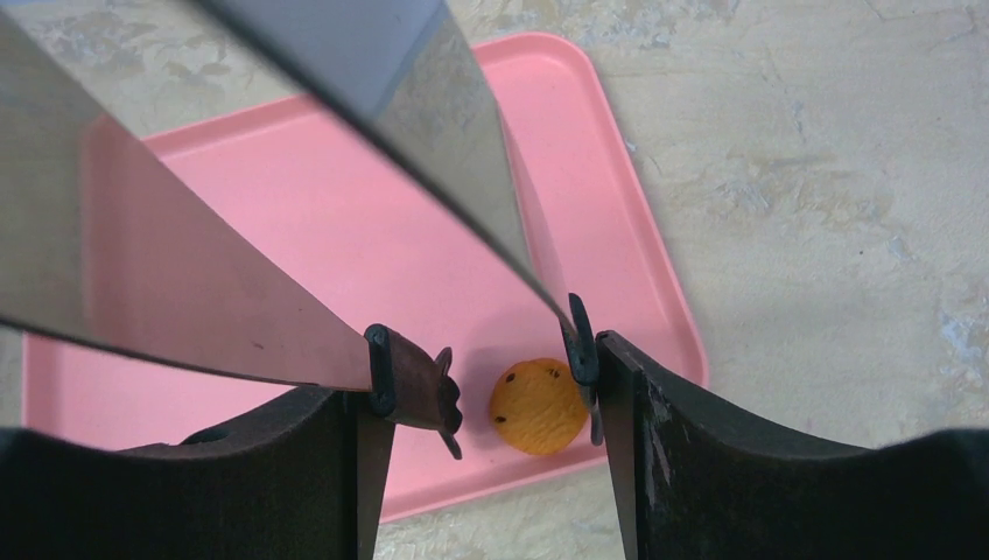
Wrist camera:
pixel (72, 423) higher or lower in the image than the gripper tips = lower
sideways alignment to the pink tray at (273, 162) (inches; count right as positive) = -4.8
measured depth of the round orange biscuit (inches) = 8.7
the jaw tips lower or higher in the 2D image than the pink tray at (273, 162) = lower
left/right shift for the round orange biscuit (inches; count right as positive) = +0.6
